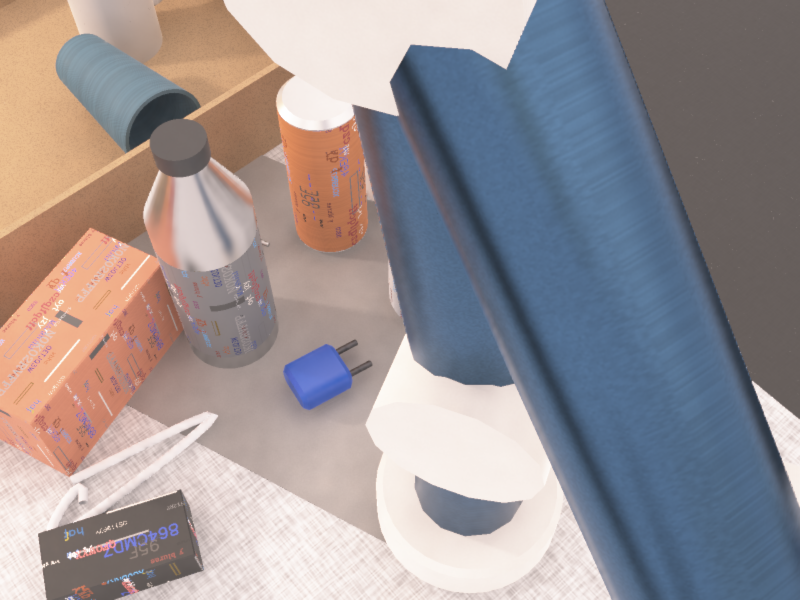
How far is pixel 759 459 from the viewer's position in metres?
0.264

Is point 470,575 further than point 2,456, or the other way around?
point 2,456

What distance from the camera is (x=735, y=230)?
5.538ft

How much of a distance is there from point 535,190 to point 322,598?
0.383m

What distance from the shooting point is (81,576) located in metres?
0.533

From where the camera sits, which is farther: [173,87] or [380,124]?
[173,87]

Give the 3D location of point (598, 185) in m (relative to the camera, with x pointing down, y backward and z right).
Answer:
(-0.029, -0.238, 0.050)

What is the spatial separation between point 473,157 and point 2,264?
1.553 feet

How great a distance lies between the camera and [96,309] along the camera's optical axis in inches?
22.63

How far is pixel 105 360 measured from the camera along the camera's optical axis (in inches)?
22.76

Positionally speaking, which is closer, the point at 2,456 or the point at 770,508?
the point at 770,508

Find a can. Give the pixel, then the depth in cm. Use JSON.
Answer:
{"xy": [323, 167], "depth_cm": 61.0}

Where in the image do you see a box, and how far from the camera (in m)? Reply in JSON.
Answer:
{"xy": [82, 349], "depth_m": 0.559}

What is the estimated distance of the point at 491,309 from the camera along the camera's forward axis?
264 millimetres

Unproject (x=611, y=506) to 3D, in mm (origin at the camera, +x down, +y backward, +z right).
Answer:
(58, -266, 59)

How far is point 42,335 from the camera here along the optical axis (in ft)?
1.853

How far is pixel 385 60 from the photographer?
24.3cm

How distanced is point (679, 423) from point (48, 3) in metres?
0.766

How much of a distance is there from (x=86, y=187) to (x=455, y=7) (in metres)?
0.468
